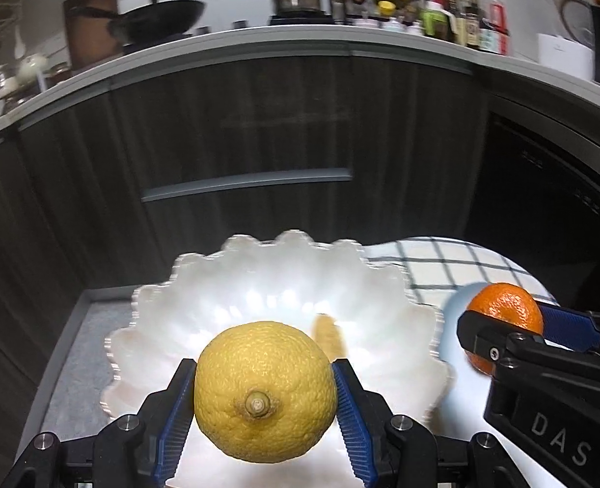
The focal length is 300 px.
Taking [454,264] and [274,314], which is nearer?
[274,314]

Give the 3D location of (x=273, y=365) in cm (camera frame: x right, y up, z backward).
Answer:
(-0.7, -3.5, -8.1)

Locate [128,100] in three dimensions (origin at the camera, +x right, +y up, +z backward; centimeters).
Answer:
(-41.6, 38.8, -62.0)

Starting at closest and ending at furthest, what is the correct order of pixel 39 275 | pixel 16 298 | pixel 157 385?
pixel 157 385
pixel 16 298
pixel 39 275

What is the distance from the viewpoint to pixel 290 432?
74 millimetres

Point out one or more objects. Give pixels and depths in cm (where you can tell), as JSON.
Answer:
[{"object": "orange", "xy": [505, 316]}, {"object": "white scalloped bowl", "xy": [218, 288], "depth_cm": 32.3}, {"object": "counter", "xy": [218, 52], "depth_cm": 59.6}, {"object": "yellow lemon", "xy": [264, 391], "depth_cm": 7.5}]

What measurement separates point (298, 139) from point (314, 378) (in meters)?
0.741

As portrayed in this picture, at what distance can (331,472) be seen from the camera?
182 millimetres

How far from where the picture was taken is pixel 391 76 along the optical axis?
0.669 meters

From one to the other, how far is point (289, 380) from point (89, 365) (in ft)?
3.474

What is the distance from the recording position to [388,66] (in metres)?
0.653

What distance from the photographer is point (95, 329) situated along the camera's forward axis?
0.907m

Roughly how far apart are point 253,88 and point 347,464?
29.26 inches

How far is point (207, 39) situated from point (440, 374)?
0.742 m

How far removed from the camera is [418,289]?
1.189 feet

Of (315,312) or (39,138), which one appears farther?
(39,138)

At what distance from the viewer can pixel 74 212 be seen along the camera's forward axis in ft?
2.504

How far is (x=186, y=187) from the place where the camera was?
791mm
